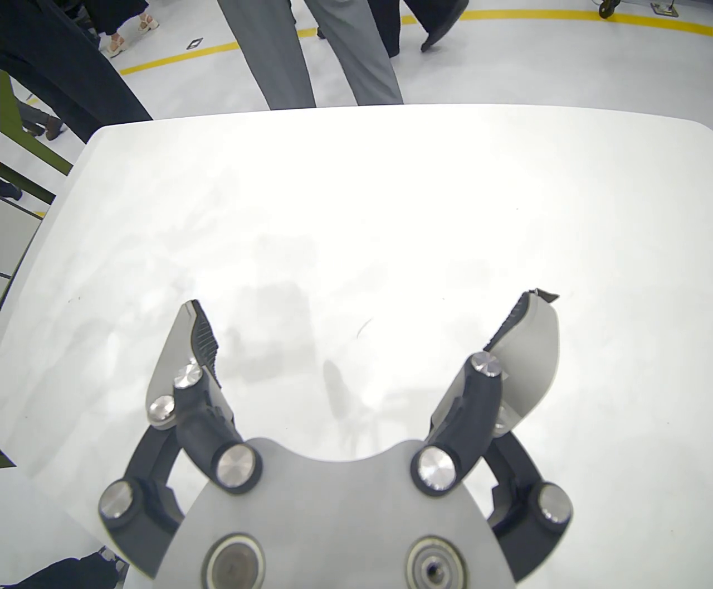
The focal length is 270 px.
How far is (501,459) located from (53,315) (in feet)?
1.913

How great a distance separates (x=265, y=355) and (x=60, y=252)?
43.8 cm

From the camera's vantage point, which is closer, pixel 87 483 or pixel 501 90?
pixel 87 483

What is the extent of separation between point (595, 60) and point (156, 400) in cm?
175.2

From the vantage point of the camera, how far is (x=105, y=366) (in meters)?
0.330

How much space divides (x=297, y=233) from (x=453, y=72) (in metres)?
1.326

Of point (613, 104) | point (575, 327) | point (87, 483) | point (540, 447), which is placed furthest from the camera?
point (613, 104)

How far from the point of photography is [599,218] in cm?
24.3

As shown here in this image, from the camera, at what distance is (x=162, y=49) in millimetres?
1951

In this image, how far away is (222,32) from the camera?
5.884 feet

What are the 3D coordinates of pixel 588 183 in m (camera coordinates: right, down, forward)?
(0.251, -0.099, 0.256)

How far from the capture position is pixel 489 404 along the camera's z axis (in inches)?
2.64

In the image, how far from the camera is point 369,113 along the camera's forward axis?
35.6cm

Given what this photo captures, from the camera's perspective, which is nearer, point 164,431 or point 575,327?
point 164,431

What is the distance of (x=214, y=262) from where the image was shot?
33.9 centimetres

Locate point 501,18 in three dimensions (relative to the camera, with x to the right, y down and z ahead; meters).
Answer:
(0.783, -1.297, 1.212)

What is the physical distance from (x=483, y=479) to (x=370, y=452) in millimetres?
94

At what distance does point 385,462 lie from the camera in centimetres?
6.0

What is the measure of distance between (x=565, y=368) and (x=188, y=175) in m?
0.522

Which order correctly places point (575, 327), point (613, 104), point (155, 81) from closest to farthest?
point (575, 327) → point (613, 104) → point (155, 81)

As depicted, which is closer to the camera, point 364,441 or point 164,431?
point 164,431

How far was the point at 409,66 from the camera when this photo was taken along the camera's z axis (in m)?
1.234

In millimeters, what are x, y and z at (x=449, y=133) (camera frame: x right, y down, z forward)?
(125, -176, 316)
